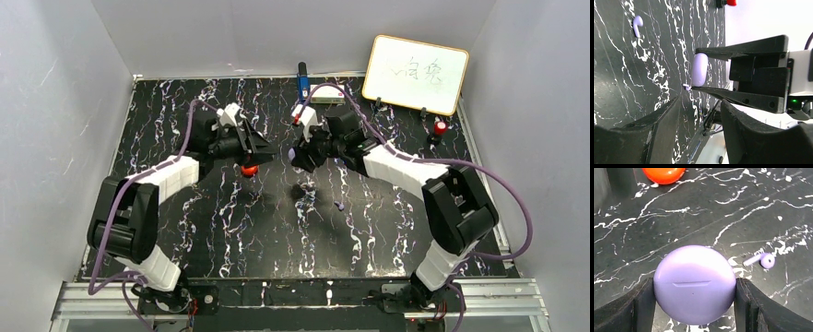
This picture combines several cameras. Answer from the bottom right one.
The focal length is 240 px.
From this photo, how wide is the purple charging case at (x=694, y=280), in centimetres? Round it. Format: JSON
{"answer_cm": 5}
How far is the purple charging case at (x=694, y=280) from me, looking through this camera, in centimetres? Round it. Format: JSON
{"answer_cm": 13}
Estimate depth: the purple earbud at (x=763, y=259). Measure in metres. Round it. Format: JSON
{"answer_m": 0.25}
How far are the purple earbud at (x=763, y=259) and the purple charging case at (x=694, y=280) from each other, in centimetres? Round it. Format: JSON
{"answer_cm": 13}
